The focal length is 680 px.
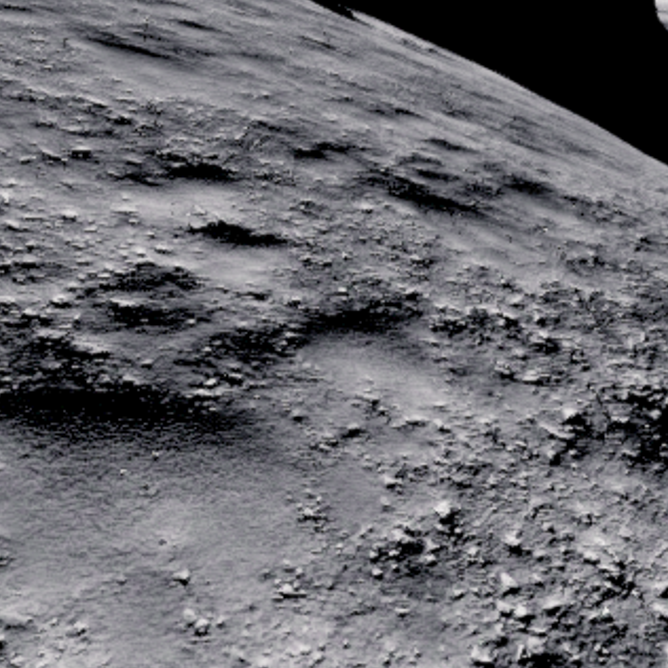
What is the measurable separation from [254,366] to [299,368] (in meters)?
0.24

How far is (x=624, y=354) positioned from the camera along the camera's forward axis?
499 cm

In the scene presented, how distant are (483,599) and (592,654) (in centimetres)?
48

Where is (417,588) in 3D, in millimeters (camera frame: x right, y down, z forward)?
(363, 1006, 2965)

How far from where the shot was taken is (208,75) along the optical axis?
7.71 m

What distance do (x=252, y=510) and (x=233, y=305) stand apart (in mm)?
1490

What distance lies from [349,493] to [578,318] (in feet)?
9.39

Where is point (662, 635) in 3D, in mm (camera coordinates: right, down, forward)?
(1436, 1279, 3029)

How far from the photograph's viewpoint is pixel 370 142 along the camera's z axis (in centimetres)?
739

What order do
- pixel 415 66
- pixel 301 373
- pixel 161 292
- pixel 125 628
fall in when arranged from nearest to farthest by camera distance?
pixel 125 628 → pixel 301 373 → pixel 161 292 → pixel 415 66

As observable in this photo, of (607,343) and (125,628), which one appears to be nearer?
(125,628)

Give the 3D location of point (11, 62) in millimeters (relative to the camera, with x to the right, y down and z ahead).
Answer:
(-2992, -2587, 6477)

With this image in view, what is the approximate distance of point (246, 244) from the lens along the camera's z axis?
16.1 ft

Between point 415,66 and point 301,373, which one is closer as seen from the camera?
point 301,373

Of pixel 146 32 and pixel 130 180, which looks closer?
pixel 130 180

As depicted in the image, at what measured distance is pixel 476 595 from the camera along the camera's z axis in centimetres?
300

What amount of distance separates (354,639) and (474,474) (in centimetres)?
111

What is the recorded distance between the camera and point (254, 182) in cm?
578

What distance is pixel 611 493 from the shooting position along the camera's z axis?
3.69 metres

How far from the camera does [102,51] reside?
741 centimetres

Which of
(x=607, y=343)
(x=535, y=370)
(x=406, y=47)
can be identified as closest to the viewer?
(x=535, y=370)

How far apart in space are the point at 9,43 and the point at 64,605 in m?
6.16

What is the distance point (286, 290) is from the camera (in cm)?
453
